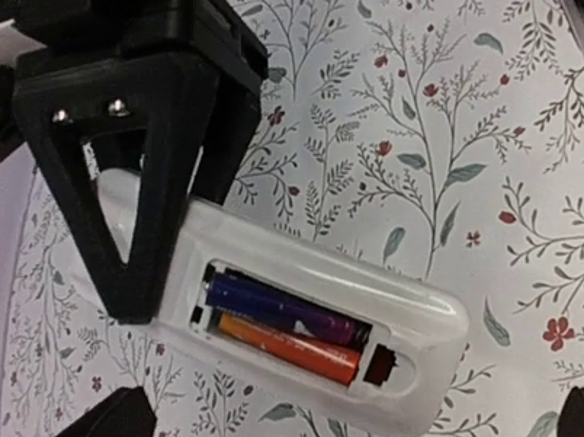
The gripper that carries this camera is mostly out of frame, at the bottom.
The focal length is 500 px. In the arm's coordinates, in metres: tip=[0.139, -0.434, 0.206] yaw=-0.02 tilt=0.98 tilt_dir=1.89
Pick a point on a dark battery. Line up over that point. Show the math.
Dark battery: pixel (236, 293)
Where the gripper would land: (422, 418)
Error right in the image: about -0.042 m
Error up in the image: about 0.034 m
Image right, in the arm's axes = (cos(yaw), sin(yaw)) = (cos(-0.02), sin(-0.02)) = (1.000, -0.020)
Image up, in the arm's axes = (-sin(yaw), cos(yaw)) = (0.020, 1.000)
Move = error right * image right + error up * image up = -0.042 * (1.000, -0.020) + 0.034 * (0.020, 1.000) = (-0.041, 0.035) m
Goal = tip + move = (0.139, -0.434) + (-0.041, 0.035) = (0.098, -0.399) m
Length of the move = sqrt((-0.041)^2 + 0.035^2) = 0.054 m
Lined up already (within 0.02 m)? 0.054 >= 0.02, so no
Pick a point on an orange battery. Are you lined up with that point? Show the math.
Orange battery: pixel (333, 362)
Where the gripper would land: (422, 418)
Error right in the image: about -0.021 m
Error up in the image: about 0.017 m
Image right, in the arm's axes = (cos(yaw), sin(yaw)) = (cos(-0.02), sin(-0.02)) = (1.000, -0.020)
Image up, in the arm's axes = (-sin(yaw), cos(yaw)) = (0.020, 1.000)
Move = error right * image right + error up * image up = -0.021 * (1.000, -0.020) + 0.017 * (0.020, 1.000) = (-0.021, 0.017) m
Goal = tip + move = (0.139, -0.434) + (-0.021, 0.017) = (0.118, -0.417) m
Length of the move = sqrt((-0.021)^2 + 0.017^2) = 0.027 m
Lined up (within 0.02 m)? 0.027 >= 0.02, so no
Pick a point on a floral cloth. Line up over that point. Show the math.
Floral cloth: pixel (433, 140)
Where the gripper would land: (422, 418)
Error right in the image: about -0.037 m (measured parallel to the ground, though from here the point appears right of the landing spot)
Error up in the image: about 0.182 m
Image right, in the arm's axes = (cos(yaw), sin(yaw)) = (cos(-0.02), sin(-0.02)) = (1.000, -0.020)
Image up, in the arm's axes = (-sin(yaw), cos(yaw)) = (0.020, 1.000)
Move = error right * image right + error up * image up = -0.037 * (1.000, -0.020) + 0.182 * (0.020, 1.000) = (-0.033, 0.183) m
Goal = tip + move = (0.139, -0.434) + (-0.033, 0.183) = (0.106, -0.251) m
Length of the move = sqrt((-0.033)^2 + 0.183^2) = 0.186 m
Lined up already (within 0.02 m)? 0.186 >= 0.02, so no
